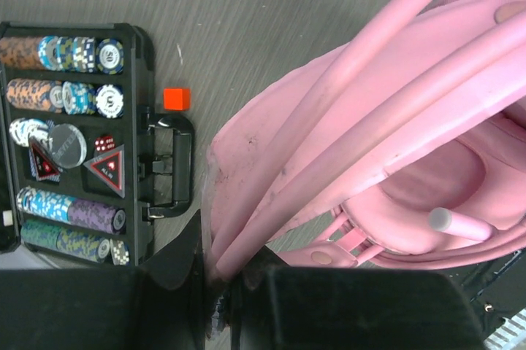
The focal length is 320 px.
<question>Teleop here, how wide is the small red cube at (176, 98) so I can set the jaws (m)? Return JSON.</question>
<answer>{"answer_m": 0.033}</answer>
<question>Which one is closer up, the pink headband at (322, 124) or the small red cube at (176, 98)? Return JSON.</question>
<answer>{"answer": "pink headband"}</answer>
